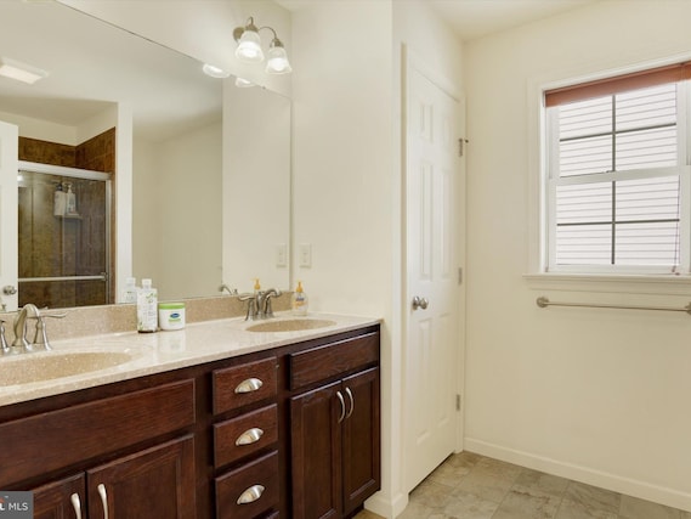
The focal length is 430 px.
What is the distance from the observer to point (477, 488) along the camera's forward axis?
2204mm

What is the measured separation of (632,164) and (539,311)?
88 centimetres

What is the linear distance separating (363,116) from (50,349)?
1.55 meters

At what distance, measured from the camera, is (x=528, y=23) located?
2.42 metres

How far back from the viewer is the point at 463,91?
2598mm

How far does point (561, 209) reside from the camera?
2419 millimetres

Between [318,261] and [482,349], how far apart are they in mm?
1150

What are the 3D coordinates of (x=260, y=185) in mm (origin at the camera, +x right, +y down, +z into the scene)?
(-442, -385, 2238)

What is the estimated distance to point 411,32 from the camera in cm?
208

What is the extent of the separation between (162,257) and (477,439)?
2054mm

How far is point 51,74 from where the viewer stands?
57.5 inches

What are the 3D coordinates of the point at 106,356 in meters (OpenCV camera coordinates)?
(-0.73, 0.29, 1.30)

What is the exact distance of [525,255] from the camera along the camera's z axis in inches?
96.0

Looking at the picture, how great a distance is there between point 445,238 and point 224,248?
119 centimetres

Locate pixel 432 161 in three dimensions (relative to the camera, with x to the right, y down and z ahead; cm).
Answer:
(46, -52, 229)

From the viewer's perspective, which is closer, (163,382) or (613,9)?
(163,382)

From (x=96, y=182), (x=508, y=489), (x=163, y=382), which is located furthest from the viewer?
(x=508, y=489)

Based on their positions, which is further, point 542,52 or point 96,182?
point 542,52

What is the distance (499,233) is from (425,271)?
60cm

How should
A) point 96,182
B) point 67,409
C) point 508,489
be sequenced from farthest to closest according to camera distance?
point 508,489 → point 96,182 → point 67,409

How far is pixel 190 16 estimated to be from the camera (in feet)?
6.02

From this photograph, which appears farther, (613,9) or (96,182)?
(613,9)

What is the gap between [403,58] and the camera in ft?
6.60
